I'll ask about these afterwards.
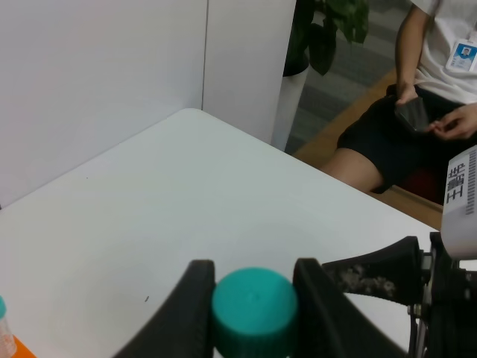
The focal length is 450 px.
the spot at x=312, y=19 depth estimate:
130.8 centimetres
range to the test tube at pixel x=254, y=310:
9.9 centimetres
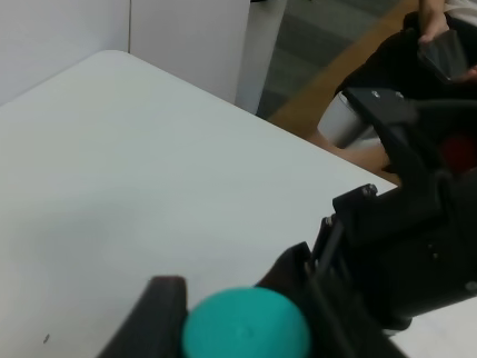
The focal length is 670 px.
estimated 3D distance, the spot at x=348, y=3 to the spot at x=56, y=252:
204.3 centimetres
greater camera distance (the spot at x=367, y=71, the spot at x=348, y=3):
the spot at x=348, y=3
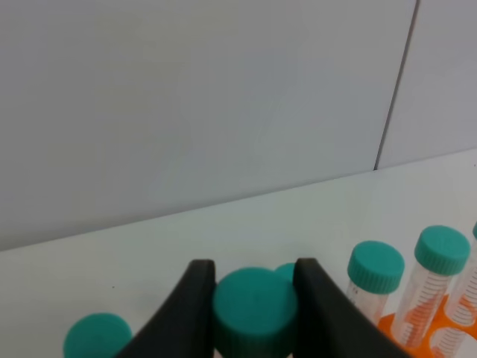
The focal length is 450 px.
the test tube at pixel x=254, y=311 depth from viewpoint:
10.1 centimetres
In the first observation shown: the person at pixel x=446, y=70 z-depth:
110.1 centimetres
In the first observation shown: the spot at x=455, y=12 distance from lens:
104.4 centimetres
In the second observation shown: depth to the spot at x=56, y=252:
53.2 centimetres
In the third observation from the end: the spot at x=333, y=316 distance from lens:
8.4 centimetres
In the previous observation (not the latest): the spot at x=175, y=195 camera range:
60.1 centimetres
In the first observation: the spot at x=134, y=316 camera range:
46.2 centimetres
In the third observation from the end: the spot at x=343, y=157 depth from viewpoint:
103.8 centimetres
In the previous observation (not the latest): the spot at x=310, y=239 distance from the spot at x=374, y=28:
181.3 centimetres
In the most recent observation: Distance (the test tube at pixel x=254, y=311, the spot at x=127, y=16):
24.6 centimetres
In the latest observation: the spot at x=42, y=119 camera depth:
30.6 centimetres
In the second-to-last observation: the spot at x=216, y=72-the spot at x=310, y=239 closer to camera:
the spot at x=310, y=239
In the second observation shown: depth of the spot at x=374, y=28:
226.5 centimetres
